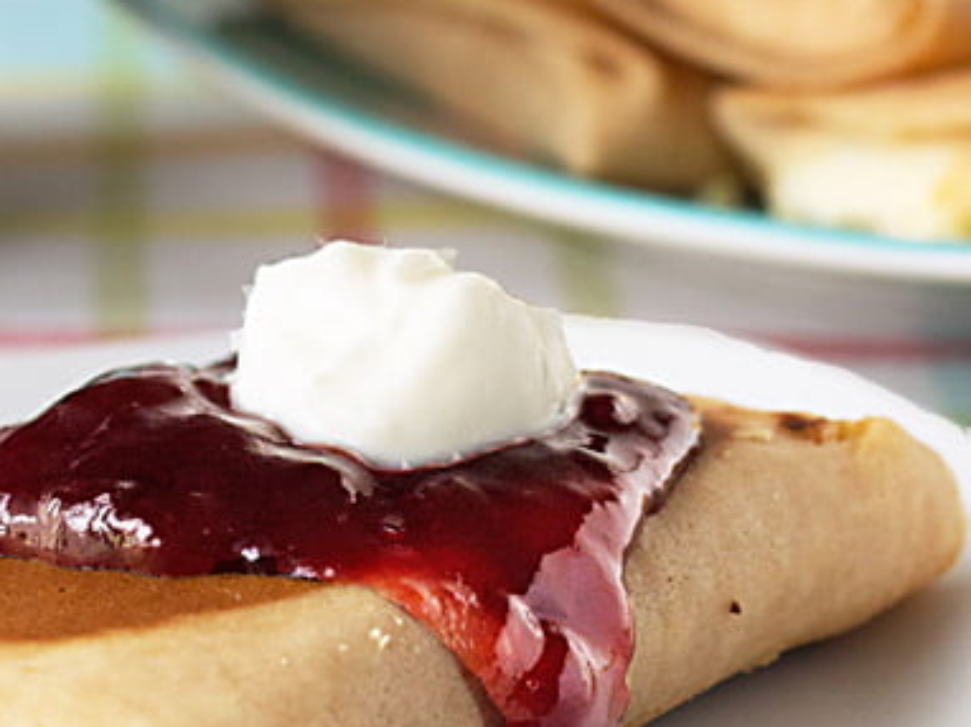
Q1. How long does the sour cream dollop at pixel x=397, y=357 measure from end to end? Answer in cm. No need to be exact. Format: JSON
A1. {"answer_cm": 3}

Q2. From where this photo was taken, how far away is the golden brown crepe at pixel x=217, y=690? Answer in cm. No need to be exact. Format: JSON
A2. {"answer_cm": 35}

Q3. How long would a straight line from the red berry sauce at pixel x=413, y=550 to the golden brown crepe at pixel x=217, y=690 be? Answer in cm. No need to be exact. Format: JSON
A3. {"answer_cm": 3}

